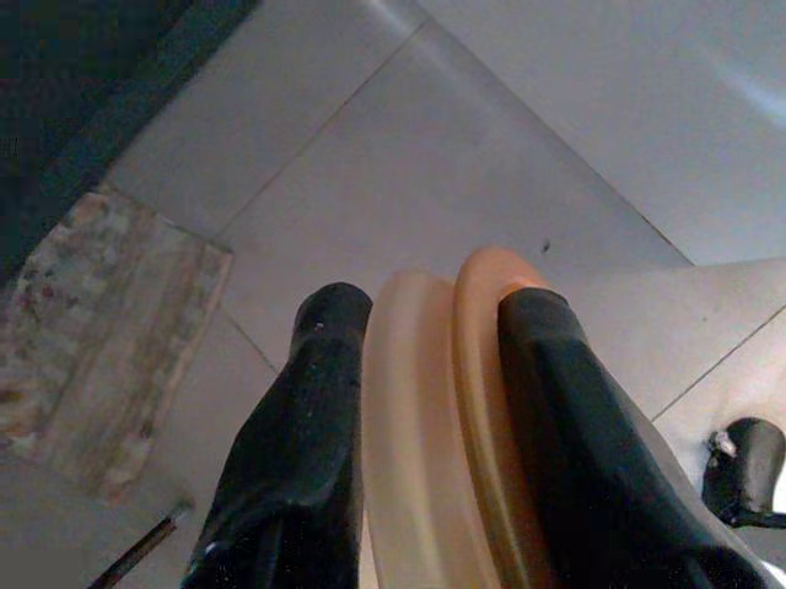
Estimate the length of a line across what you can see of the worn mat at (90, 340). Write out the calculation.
True size ≈ 41.6 cm
Edge pixels: (39, 461), (148, 207)
Apparent size = √((148 − 39)² + (461 − 207)²) = 276 px
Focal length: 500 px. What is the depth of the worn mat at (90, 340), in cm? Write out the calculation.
Depth = focal length × true size ÷ apparent size = 500 × 41.6 ÷ 276 = 75.4 cm
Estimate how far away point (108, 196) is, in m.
0.727
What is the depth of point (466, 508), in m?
0.061
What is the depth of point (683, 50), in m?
0.340
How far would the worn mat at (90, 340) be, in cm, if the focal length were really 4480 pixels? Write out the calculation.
Depth = focal length × true size ÷ apparent size = 4480 × 41.6 ÷ 276 = 675.2 cm
